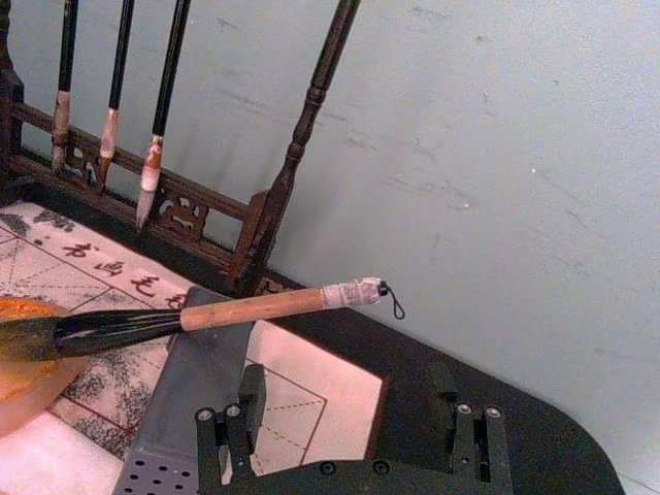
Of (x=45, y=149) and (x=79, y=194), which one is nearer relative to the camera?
(x=79, y=194)

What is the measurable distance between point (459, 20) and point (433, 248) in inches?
7.97

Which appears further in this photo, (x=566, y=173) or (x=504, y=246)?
(x=504, y=246)

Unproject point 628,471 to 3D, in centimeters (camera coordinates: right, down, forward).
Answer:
(32.4, 24.1, 43.4)

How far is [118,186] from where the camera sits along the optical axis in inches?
18.86

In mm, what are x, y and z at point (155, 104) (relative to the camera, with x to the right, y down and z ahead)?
(-187, -155, 438)

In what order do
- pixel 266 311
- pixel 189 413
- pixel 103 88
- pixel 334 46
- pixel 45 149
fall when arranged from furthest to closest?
pixel 45 149, pixel 103 88, pixel 334 46, pixel 266 311, pixel 189 413

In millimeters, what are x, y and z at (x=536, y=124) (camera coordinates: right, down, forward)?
(178, -105, 343)

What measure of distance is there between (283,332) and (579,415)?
1.076ft

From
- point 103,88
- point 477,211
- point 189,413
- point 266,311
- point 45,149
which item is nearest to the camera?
point 189,413

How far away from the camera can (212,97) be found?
16.38 inches

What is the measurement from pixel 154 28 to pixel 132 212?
209mm

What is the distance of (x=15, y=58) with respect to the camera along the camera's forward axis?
0.463 m

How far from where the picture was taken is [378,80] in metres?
0.366

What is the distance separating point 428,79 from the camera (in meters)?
0.354

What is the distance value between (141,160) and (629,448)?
21.73 inches

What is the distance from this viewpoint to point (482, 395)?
39.4 centimetres

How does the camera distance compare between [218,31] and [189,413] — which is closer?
[189,413]

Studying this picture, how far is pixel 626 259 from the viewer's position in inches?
14.23

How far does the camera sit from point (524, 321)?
0.408 metres

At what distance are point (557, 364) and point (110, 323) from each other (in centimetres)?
41.2

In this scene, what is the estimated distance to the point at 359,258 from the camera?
43.3 cm

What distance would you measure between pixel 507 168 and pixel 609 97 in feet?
0.298
